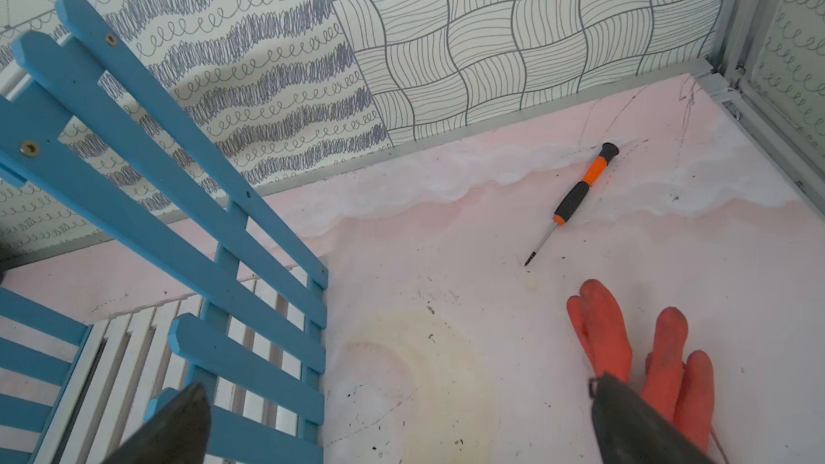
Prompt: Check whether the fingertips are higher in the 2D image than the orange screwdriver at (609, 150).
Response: no

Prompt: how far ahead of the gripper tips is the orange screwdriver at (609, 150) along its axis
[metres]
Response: 0.286 m

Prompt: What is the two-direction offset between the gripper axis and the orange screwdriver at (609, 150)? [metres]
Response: 0.201 m right, 0.057 m down

